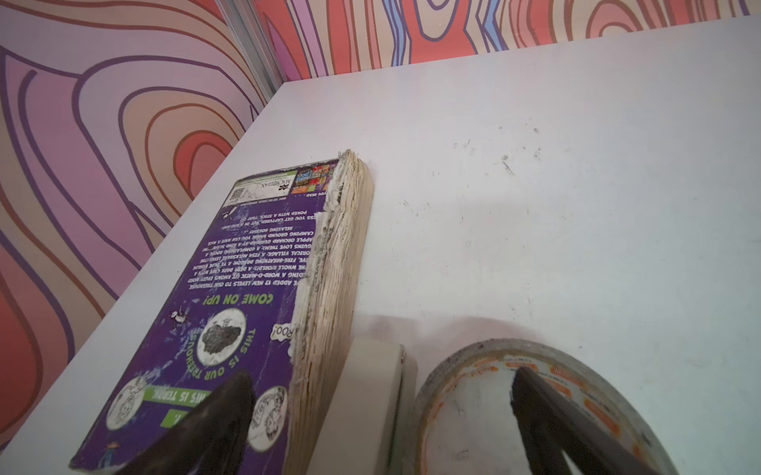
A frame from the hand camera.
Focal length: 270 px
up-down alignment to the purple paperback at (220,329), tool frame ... 0.026 m down
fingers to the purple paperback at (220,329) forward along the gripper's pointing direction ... 0.052 m
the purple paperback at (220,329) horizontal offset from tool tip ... 0.091 m to the left
